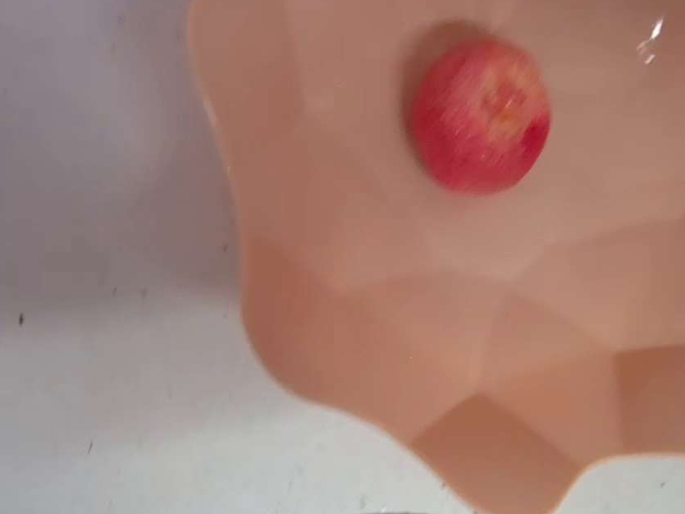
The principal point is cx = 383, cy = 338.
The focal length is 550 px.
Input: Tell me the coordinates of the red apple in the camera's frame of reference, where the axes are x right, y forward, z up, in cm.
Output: (3.3, 20.5, 7.6)
